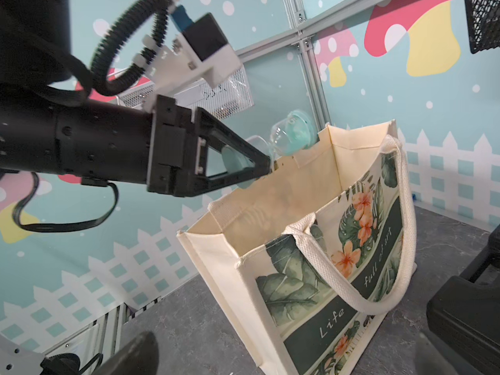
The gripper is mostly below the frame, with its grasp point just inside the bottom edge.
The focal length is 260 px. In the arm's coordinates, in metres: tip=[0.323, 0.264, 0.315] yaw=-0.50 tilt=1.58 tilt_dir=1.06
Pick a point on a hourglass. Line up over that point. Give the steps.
Hourglass: pixel (290, 135)
Where the gripper would land: below the image
Offset right in the image ≈ 0.008 m
Offset up in the image ≈ 0.236 m
Image right, in the arm's axes = (cos(yaw), sin(yaw)) = (cos(-0.50), sin(-0.50)) = (0.878, -0.479)
Image up, in the arm's axes = (-sin(yaw), cos(yaw)) = (0.479, 0.878)
Move = offset right × image right + offset up × image up = 0.008 × (0.878, -0.479) + 0.236 × (0.479, 0.878) = (0.120, 0.203) m
Goal = tip + move = (0.323, 0.264) + (0.120, 0.203) = (0.443, 0.467) m
Distance to move = √(0.120² + 0.203²) = 0.236 m
Already lined up (within 0.02 m)? 0.236 ≥ 0.02, so no
